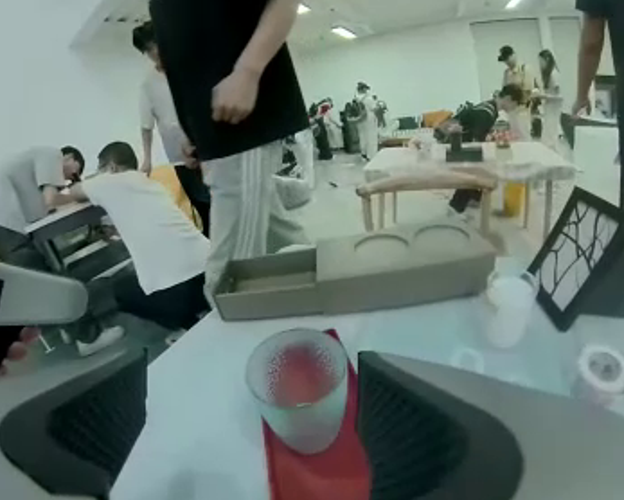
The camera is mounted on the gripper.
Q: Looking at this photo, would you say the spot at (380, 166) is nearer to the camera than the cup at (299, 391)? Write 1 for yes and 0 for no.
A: 0
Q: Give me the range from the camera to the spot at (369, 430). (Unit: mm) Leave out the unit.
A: 82
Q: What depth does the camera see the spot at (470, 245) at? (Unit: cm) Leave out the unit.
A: 36
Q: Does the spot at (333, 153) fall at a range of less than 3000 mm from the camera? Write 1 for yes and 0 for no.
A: 0
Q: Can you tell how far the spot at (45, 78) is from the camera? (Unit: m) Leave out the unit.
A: 1.60
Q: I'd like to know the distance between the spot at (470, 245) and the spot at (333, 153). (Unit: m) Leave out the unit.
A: 5.46
